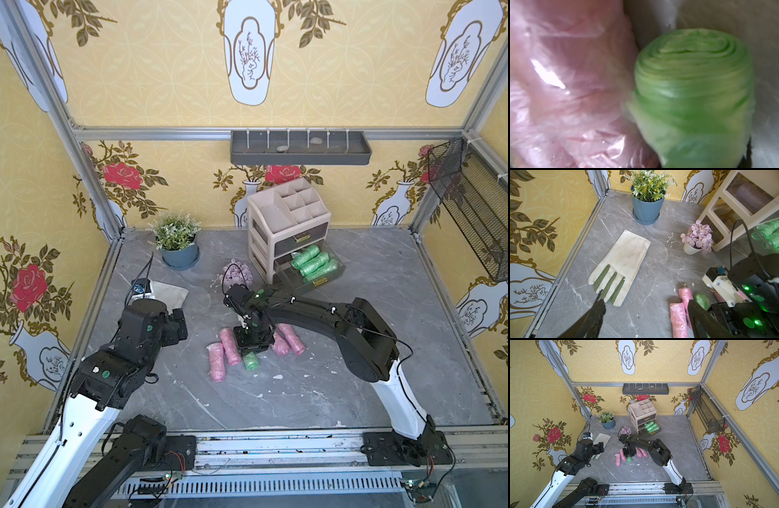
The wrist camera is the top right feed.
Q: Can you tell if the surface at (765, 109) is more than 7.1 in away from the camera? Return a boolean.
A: False
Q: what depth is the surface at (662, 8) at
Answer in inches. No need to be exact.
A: ~3 in
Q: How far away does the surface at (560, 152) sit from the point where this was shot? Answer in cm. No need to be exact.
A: ~11 cm
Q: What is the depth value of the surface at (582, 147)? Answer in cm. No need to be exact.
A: ~9 cm
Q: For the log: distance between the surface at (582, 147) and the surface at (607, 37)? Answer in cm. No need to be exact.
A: ~5 cm
